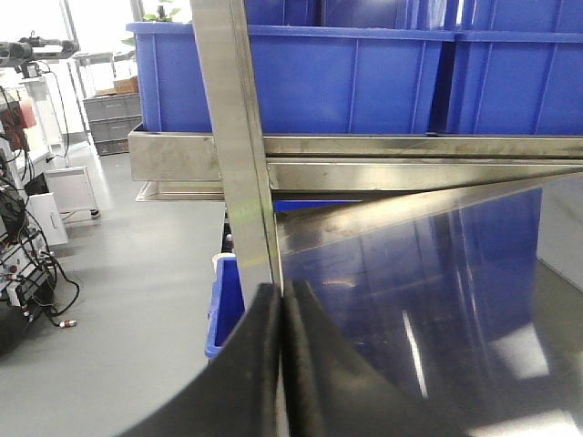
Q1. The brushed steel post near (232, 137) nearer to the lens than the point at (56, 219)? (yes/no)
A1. yes

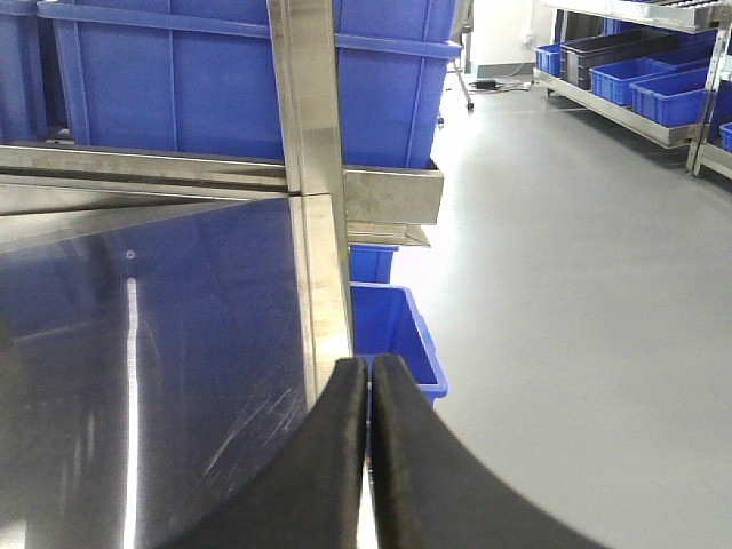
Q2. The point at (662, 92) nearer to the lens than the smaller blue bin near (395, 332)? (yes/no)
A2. no

